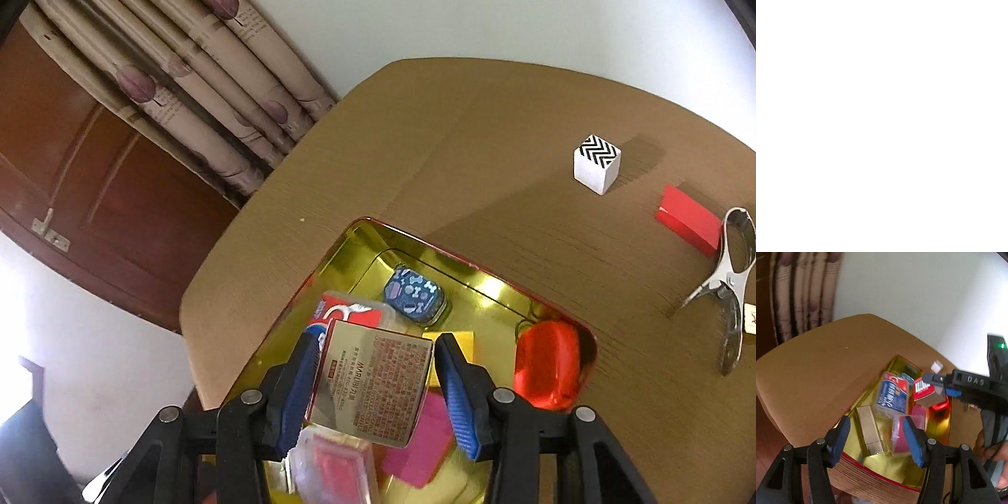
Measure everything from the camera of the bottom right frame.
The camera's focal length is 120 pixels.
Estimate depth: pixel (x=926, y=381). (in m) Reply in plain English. In camera coordinates, pixel (x=926, y=381) has a depth of 0.212 m.
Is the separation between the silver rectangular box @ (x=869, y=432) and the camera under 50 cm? Yes
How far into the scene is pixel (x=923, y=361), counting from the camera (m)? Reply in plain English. From the lens, pixel (x=923, y=361) is about 0.467 m away.
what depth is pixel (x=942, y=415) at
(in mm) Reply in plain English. Along the camera's viewing axis, pixel (x=942, y=415) is 265 mm out.
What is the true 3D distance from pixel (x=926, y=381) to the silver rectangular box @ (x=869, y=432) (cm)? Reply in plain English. The segment joining pixel (x=926, y=381) and the silver rectangular box @ (x=869, y=432) has a length of 13.9 cm.
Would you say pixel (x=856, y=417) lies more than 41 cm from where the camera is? No
